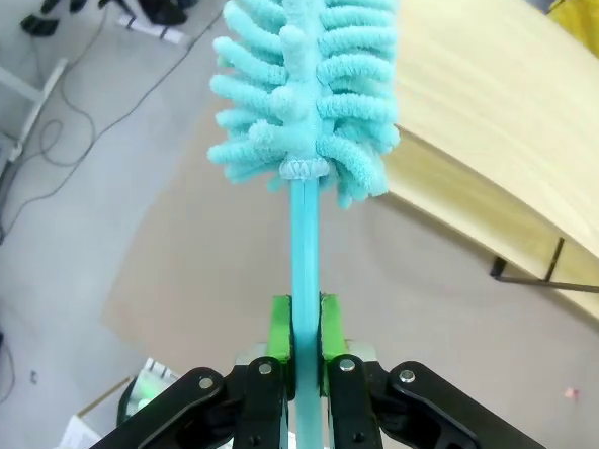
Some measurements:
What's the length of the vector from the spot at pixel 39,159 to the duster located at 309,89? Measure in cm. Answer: 192.7 centimeters.
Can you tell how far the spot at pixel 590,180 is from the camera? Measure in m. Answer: 0.252 meters.
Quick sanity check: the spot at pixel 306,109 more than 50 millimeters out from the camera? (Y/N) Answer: Y.
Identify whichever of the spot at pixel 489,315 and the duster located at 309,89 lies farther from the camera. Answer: The spot at pixel 489,315.
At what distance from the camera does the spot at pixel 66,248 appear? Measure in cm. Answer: 146.9 centimeters.
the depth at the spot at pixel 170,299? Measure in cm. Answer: 58.8 centimeters.
